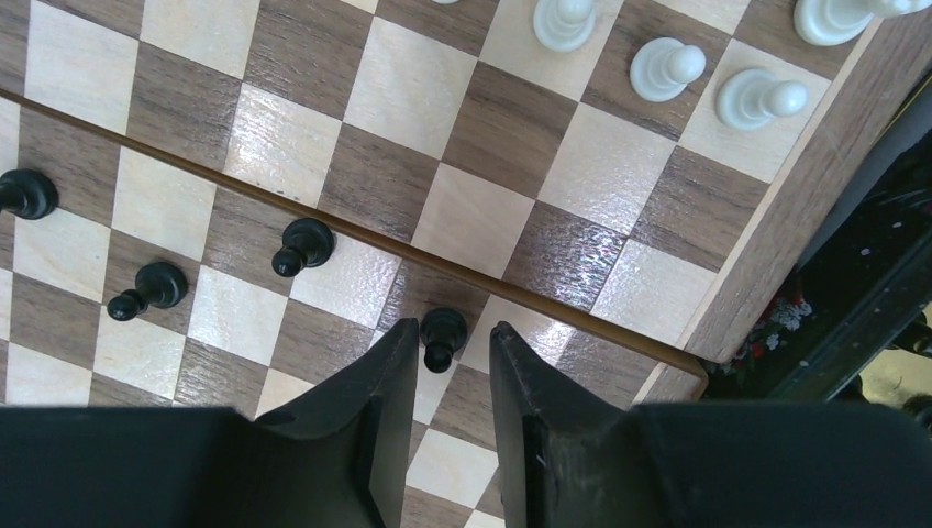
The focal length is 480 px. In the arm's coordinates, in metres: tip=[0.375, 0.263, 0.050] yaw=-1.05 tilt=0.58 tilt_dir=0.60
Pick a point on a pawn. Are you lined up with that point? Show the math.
Pawn: pixel (159, 292)
Where the gripper would land: (451, 324)
Gap right in the image ≈ -0.093 m
Gap up in the image ≈ 0.011 m
Image right, in the arm's axes = (cos(yaw), sin(yaw)) = (cos(-1.05), sin(-1.05)) = (0.498, -0.867)
Image up, in the arm's axes = (-sin(yaw), cos(yaw)) = (0.867, 0.498)
Move = gap right × image right + gap up × image up = -0.093 × (0.498, -0.867) + 0.011 × (0.867, 0.498) = (-0.037, 0.086) m
Goal = tip + move = (0.375, 0.263) + (-0.037, 0.086) = (0.338, 0.349) m
Distance to move = √((-0.037)² + 0.086²) = 0.094 m
Lined up (within 0.02 m)? 0.094 ≥ 0.02, so no
